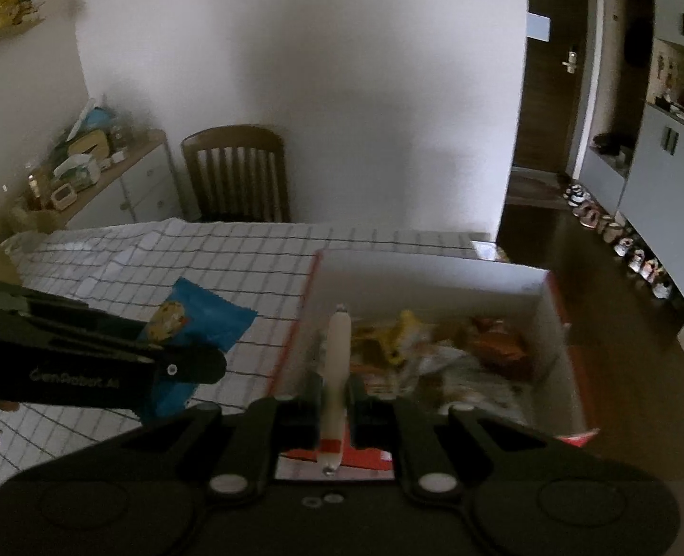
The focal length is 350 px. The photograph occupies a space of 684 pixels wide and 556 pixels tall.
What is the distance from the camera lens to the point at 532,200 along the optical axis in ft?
7.261

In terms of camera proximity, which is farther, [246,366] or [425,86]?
[425,86]

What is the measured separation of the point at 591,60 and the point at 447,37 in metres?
1.975

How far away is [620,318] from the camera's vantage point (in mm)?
1373

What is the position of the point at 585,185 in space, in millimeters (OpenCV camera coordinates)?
(1922, -760, 2253)

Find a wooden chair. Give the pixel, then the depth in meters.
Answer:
(238, 174), 1.229 meters

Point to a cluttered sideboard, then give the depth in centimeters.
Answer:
(105,174), 94.0 centimeters

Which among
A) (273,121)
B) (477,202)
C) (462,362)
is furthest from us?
(477,202)

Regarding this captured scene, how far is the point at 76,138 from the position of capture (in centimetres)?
91.0

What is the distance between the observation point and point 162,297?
51.3 centimetres

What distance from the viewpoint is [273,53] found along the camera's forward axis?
0.957m

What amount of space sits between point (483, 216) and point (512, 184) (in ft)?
4.503

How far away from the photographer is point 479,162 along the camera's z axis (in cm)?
112.3

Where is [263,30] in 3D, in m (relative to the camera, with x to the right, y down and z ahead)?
(-0.241, -0.789, 0.905)

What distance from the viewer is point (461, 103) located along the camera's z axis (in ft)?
3.277

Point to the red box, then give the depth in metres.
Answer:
[561, 337], 0.300 metres

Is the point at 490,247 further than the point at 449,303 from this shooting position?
Yes

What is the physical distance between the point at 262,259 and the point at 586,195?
2548 mm

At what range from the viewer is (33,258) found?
0.640 meters

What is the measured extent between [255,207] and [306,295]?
3.282 feet

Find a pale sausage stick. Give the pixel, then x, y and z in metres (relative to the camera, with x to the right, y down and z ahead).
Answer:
(336,356), at (-0.002, 0.032, 0.144)

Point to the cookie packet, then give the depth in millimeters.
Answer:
(205, 322), 171 millimeters
